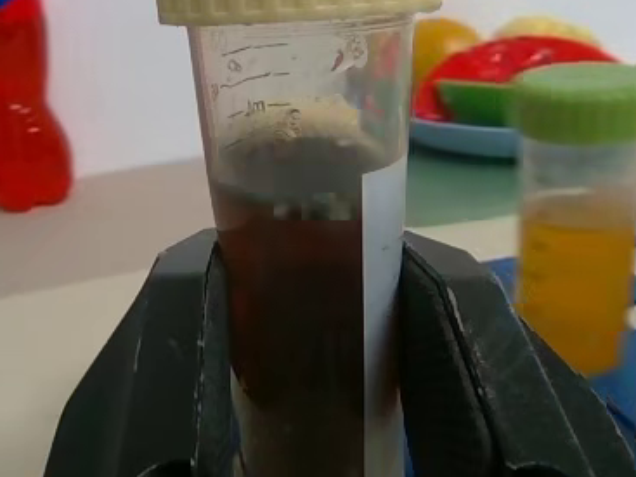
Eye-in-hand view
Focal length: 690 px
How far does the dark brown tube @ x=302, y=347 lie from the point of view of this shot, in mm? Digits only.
84
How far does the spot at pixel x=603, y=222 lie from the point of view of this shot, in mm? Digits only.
168
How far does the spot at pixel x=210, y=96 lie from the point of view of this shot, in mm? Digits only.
78
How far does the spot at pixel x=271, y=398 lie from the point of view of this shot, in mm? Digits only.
89
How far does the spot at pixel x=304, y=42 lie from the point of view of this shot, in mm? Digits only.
72
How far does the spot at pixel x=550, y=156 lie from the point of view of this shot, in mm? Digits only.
166
